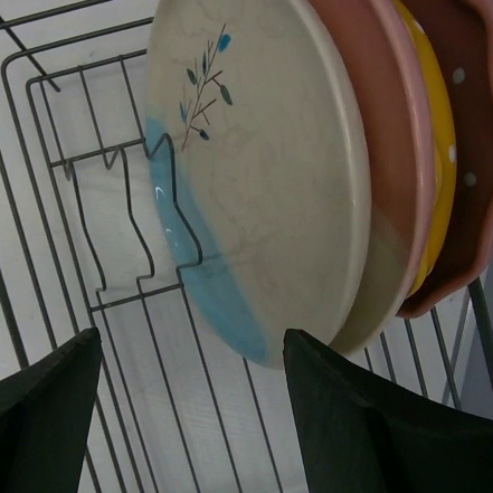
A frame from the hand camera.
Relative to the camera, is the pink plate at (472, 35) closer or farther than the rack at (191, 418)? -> closer
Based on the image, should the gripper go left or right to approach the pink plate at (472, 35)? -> right
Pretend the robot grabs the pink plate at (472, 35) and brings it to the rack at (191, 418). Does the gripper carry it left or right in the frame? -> left
